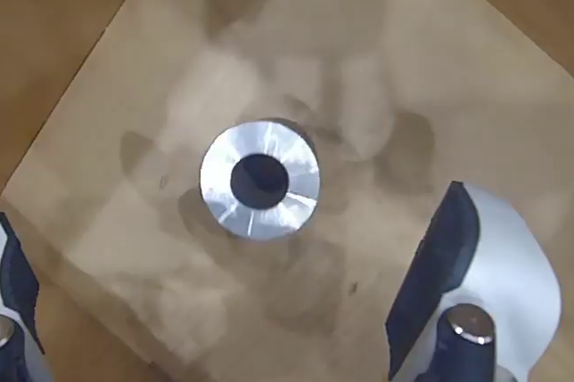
<question>Please report the distance between the lens and the hollow metal cylinder at pixel (x=259, y=178). Use centimeters. Number only.</question>
<answer>14.1</answer>
<question>What gripper opening do I need for the hollow metal cylinder at pixel (x=259, y=178) in centimeters? Number only.</question>
<answer>3.8</answer>
